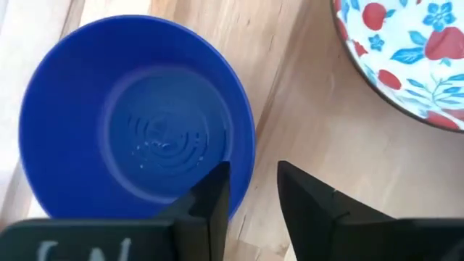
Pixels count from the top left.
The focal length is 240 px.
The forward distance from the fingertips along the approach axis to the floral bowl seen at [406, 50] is 54 millimetres.
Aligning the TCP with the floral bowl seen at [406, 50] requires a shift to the right.
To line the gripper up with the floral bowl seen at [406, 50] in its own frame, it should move 95 millimetres right and 54 millimetres up.
